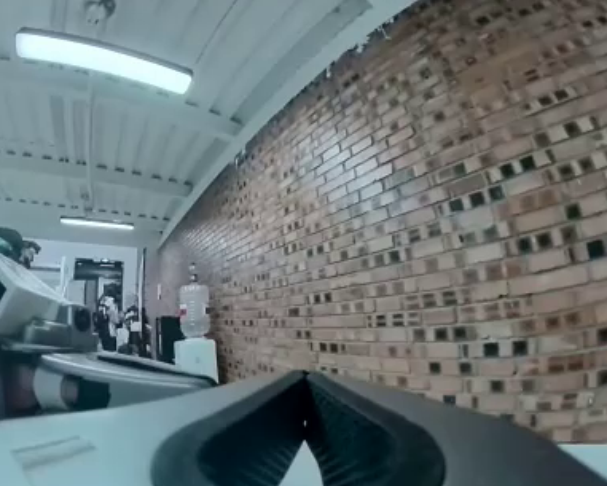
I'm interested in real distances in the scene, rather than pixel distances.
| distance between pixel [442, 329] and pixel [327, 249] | 0.620 metres |
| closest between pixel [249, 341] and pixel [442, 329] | pixel [442, 329] |
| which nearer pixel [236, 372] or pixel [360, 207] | pixel [360, 207] |
